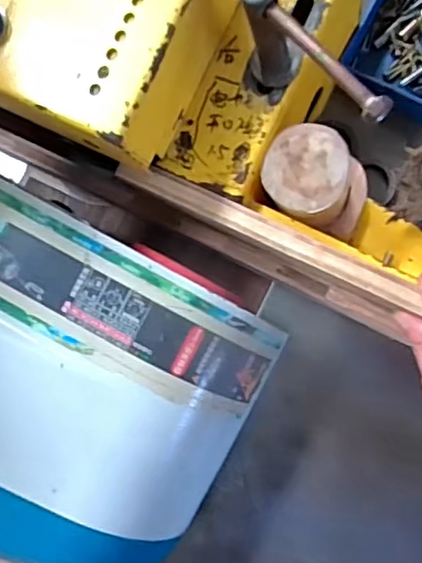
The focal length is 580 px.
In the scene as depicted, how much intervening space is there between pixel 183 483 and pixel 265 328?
0.131 meters

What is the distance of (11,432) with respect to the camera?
41.1cm

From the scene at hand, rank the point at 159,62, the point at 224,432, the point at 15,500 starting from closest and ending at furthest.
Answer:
1. the point at 159,62
2. the point at 15,500
3. the point at 224,432

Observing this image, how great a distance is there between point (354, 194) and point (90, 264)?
218mm

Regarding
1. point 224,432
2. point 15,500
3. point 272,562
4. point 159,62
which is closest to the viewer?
point 159,62

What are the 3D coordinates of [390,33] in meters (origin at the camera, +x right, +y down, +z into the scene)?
(0.168, -0.231, 0.535)

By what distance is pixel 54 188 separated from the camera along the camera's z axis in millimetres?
595

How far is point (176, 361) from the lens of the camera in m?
0.413

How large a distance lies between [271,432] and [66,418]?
20.6 centimetres

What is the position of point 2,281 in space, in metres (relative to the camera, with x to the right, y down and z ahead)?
(-0.148, 0.000, 0.428)

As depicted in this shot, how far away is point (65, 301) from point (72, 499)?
13.7cm

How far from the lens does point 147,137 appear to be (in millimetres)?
384

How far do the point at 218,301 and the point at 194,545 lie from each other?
0.841 feet

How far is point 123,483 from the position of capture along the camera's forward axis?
16.24 inches

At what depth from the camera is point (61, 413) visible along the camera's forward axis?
0.409m

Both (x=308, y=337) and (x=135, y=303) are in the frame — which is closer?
(x=135, y=303)

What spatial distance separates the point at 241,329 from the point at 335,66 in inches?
7.51

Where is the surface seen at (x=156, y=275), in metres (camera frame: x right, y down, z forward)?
(-0.037, -0.004, 0.410)

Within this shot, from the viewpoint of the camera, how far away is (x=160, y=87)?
14.54 inches

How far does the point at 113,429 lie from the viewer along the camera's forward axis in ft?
1.345

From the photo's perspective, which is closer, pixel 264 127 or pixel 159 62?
pixel 159 62

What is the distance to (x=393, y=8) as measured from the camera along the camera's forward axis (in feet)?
1.768
